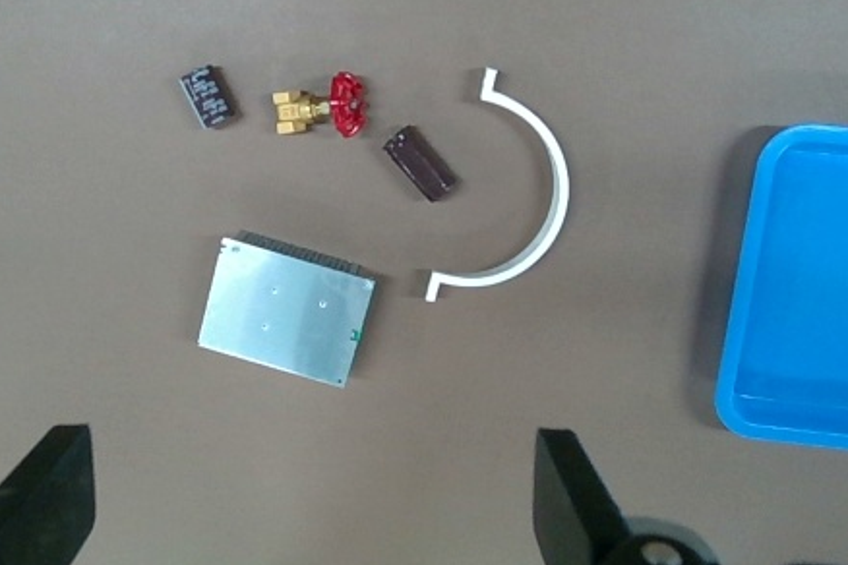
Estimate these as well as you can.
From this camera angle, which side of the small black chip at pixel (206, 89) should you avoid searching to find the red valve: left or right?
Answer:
left
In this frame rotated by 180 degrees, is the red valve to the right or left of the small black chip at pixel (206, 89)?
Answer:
left
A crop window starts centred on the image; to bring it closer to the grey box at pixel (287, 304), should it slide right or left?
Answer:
left
